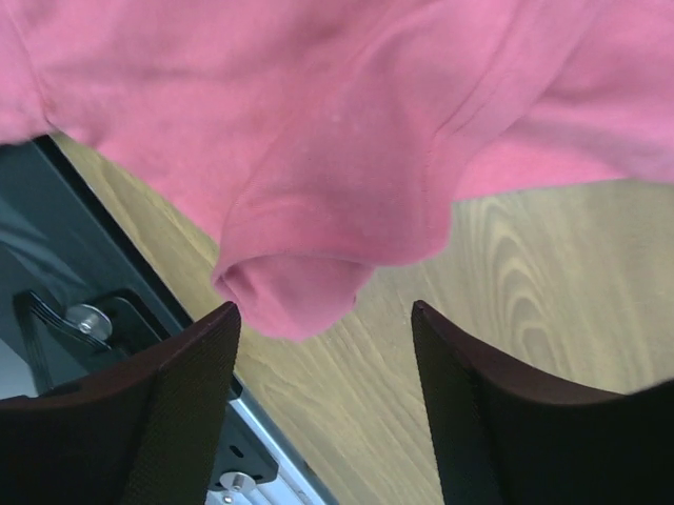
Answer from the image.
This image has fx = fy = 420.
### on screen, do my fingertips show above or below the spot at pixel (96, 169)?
Below.

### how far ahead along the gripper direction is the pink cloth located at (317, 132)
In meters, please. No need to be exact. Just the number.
0.05

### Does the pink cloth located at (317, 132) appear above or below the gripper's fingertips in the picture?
Above.

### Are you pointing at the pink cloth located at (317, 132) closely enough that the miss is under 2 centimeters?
No.

